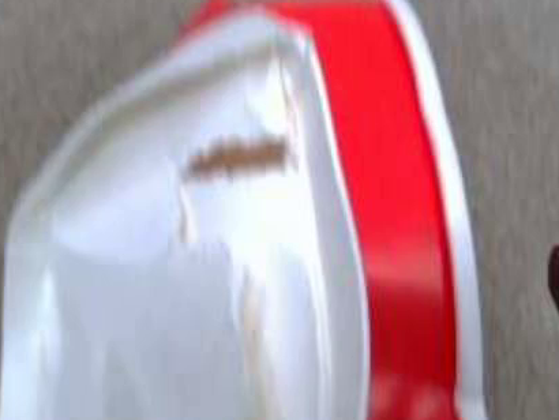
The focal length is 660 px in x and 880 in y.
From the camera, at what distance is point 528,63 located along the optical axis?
237mm

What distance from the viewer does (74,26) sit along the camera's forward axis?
19.3 cm

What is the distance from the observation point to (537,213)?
21.8 cm

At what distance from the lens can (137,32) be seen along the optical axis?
199 millimetres

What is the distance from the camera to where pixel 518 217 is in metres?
0.215
